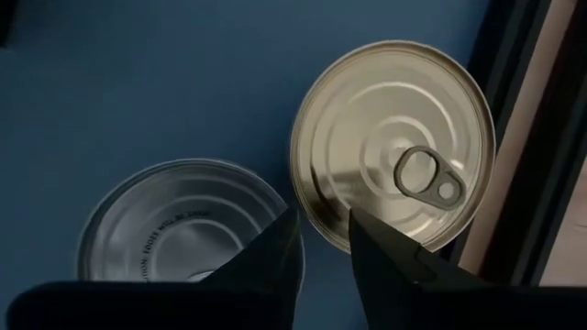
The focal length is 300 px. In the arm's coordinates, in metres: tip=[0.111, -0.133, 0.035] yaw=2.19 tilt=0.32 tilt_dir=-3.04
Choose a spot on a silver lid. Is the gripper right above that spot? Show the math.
Silver lid: at (394, 100)
Spot straight below the gripper: (319, 211)
Offset right in the image ≈ 0.031 m
Offset up in the image ≈ 0.043 m
Image right, in the arm's axes = (cos(yaw), sin(yaw)) = (cos(2.19), sin(2.19)) = (-0.580, 0.814)
Image up, in the arm's axes = (-sin(yaw), cos(yaw)) = (-0.814, -0.580)
Move = offset right * image right + offset up * image up = 0.031 * (-0.580, 0.814) + 0.043 * (-0.814, -0.580) = (-0.053, 0.000) m
New position = tip + move = (0.111, -0.133) + (-0.053, 0.000) = (0.058, -0.133) m
Length of the move = sqrt((-0.053)^2 + 0.000^2) = 0.053 m
Lined up (within 0.02 m)? 0.053 >= 0.02, so no
